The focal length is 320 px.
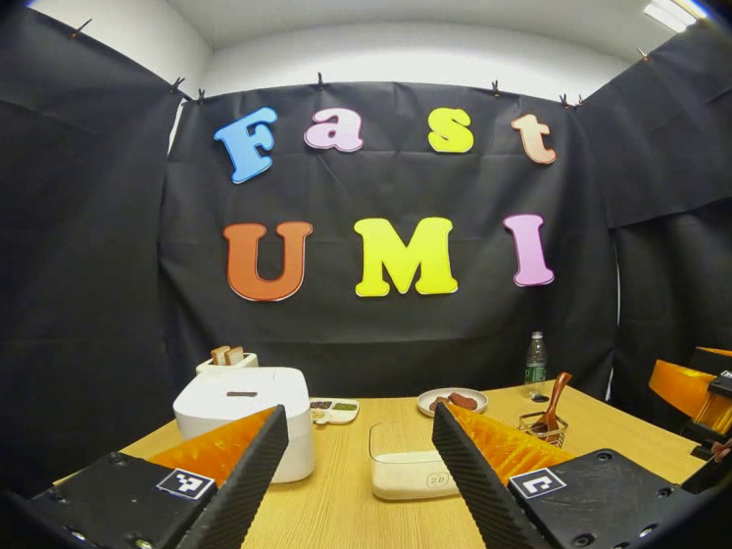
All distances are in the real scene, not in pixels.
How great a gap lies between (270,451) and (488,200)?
42.00 inches

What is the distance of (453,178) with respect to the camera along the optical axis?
3.313ft

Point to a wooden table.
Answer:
[352,532]

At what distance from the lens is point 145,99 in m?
0.781

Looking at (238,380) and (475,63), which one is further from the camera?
(475,63)

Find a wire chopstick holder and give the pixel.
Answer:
(543, 426)

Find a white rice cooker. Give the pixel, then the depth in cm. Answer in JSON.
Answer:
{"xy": [244, 405], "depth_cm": 37.9}

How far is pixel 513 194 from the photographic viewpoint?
0.989 meters

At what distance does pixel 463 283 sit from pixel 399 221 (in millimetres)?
313

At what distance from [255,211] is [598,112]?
4.744 feet

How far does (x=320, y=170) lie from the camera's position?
1034 mm

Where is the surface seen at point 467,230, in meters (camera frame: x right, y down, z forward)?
(0.341, -0.166, 0.999)

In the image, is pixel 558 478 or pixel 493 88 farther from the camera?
pixel 493 88

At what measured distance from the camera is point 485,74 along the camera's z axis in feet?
3.575

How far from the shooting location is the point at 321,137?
40.69 inches

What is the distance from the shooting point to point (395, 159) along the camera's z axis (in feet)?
3.365

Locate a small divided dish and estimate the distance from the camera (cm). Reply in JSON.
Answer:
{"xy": [332, 411], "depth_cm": 71.3}

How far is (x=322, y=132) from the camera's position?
3.399 ft

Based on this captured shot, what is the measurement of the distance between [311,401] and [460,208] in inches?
32.89

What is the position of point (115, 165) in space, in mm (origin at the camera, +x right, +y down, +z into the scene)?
(-825, -405, 716)

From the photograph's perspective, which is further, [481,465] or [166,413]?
[166,413]

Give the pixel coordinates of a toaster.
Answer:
(224, 361)
